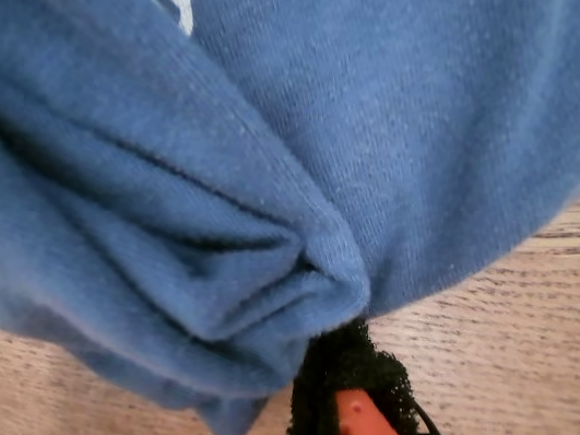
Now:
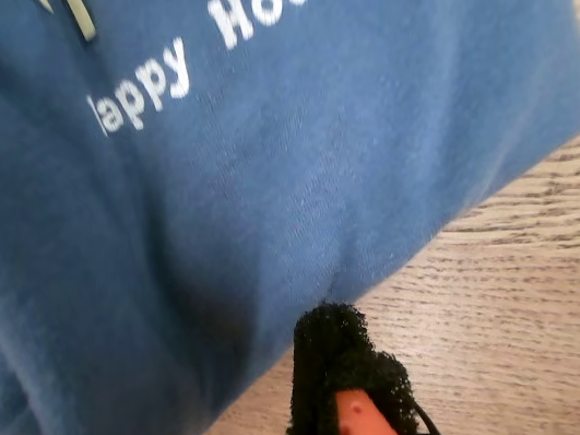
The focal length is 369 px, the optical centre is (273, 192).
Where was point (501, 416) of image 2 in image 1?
out of view
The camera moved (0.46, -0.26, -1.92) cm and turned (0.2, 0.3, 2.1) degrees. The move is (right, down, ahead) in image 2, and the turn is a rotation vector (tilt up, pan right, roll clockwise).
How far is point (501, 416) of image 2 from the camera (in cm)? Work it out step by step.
Match in image 1: out of view, so can't triangulate
Depth ≈ 10.5 cm
